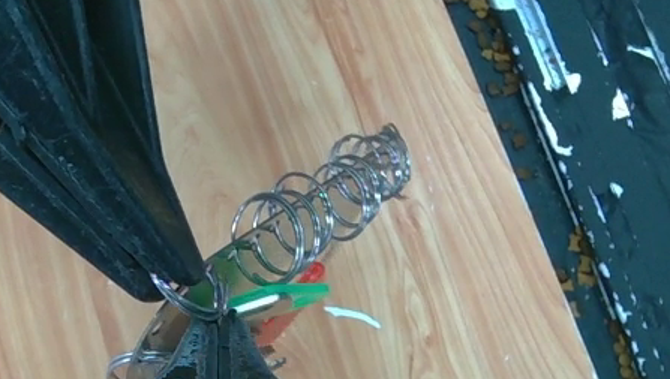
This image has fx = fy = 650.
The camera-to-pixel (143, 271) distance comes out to 12.4 cm.
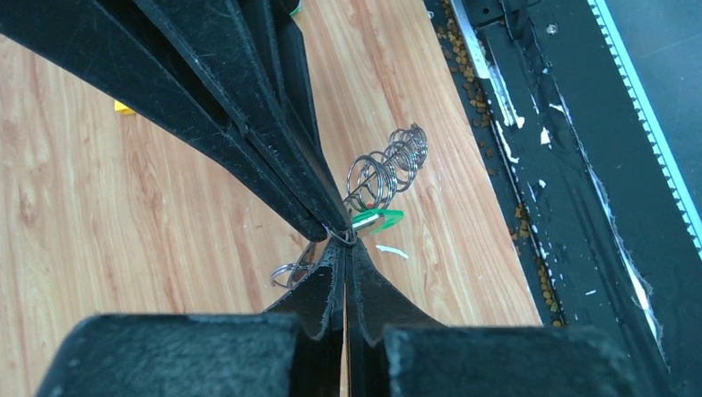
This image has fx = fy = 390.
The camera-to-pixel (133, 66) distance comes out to 8.8 cm.
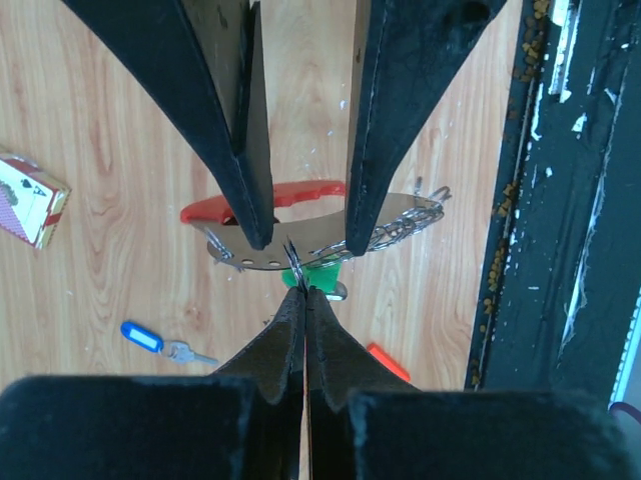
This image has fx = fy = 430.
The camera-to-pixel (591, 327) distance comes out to 40.0 cm.
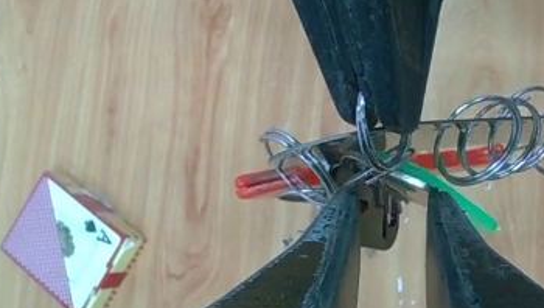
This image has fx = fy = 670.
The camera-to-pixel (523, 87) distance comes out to 38.5 cm.
